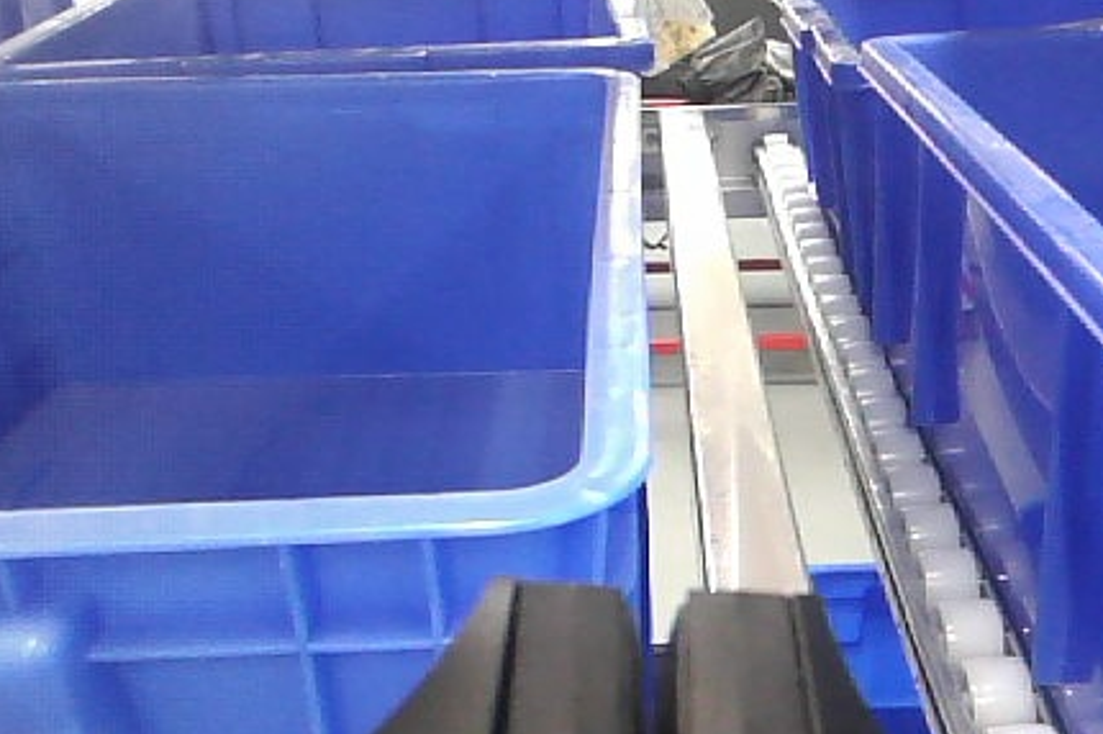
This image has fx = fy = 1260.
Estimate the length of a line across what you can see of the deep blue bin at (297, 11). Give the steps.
True size ≈ 33.6 cm
Endpoints: (61, 15), (628, 7)
Apparent size = √((628 − 61)² + (15 − 7)²) = 567 px
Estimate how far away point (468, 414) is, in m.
0.61
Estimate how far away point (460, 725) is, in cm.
9.3
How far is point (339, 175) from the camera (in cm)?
61.2
